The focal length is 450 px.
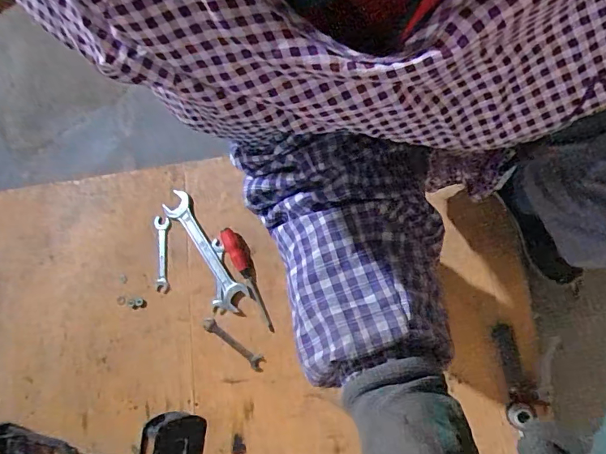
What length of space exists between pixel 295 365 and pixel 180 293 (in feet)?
0.905

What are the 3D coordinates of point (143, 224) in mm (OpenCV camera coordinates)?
(-343, -4, 972)

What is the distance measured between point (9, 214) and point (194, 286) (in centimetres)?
49.7

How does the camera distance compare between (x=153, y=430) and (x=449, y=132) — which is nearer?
(x=449, y=132)

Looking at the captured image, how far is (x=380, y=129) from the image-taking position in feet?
0.836

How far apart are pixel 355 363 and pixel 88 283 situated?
0.844 m

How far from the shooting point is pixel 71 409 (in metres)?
0.929

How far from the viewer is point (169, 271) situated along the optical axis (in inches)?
36.82

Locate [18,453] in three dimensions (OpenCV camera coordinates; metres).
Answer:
(-0.567, 0.452, 0.902)

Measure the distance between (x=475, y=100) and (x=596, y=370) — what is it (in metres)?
0.705

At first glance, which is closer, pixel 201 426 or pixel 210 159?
pixel 201 426

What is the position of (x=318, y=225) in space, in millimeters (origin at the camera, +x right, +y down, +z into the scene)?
(11, -1, 333)

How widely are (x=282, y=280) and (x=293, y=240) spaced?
0.602m

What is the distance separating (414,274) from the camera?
1.060 feet

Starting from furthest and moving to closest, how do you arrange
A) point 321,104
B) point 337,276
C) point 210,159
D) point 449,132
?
1. point 210,159
2. point 337,276
3. point 449,132
4. point 321,104

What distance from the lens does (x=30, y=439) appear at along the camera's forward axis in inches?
36.59

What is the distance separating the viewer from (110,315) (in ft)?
3.210

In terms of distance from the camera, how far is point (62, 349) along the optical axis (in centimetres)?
96.5

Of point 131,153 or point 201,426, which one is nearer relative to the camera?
point 201,426

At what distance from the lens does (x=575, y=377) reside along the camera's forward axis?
2.465ft

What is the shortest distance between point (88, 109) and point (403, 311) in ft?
3.568

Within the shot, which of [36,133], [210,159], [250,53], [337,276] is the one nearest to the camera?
[250,53]

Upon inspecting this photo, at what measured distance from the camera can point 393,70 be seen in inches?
7.75
